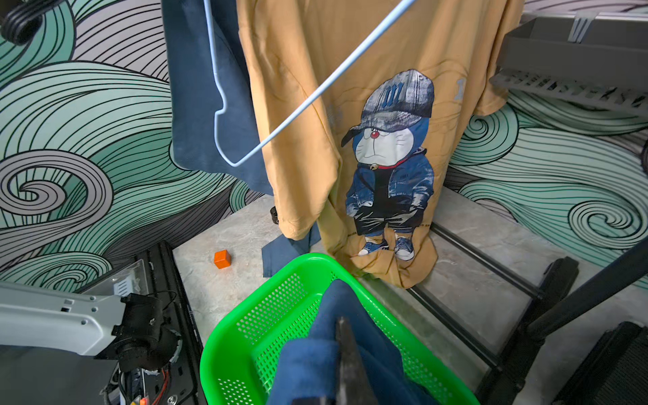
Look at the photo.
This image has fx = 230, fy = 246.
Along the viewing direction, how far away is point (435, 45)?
30.9 centimetres
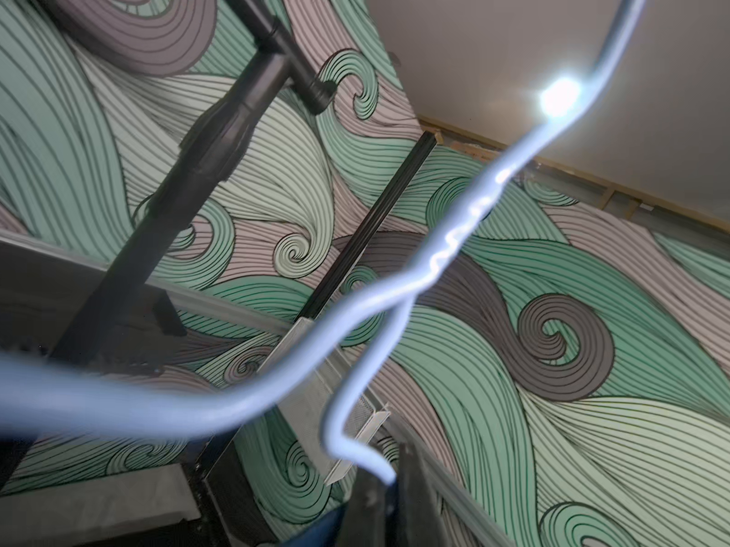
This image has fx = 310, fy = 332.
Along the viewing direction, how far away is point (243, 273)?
61.3 centimetres
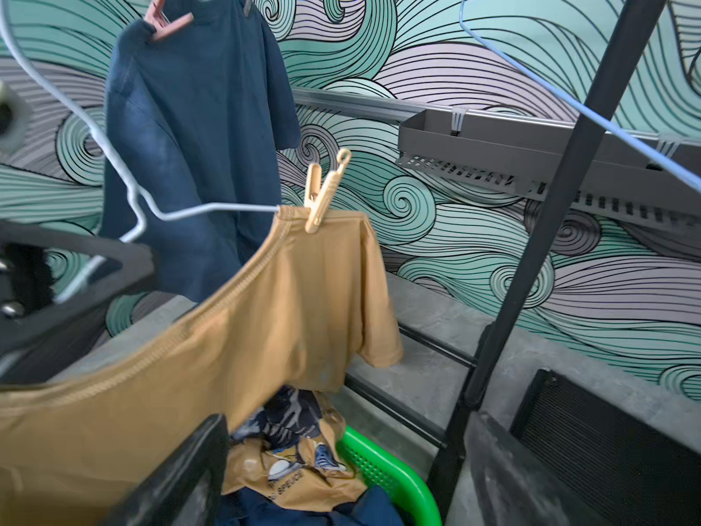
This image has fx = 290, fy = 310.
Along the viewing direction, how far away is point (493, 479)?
8.3 centimetres
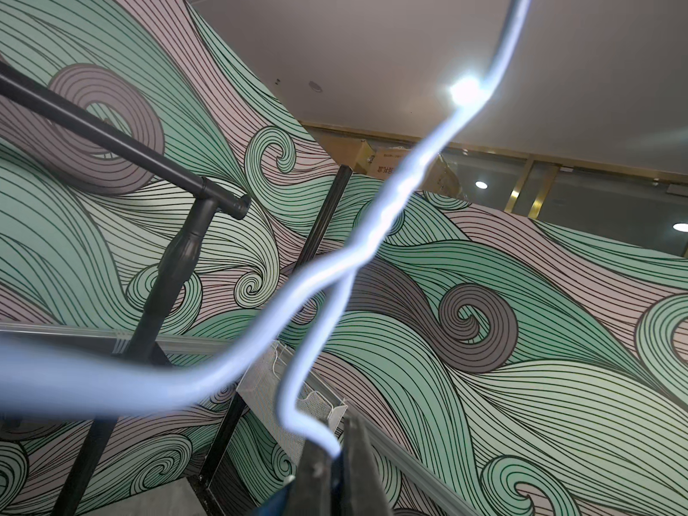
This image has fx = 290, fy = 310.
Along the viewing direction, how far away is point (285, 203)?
74.5 centimetres
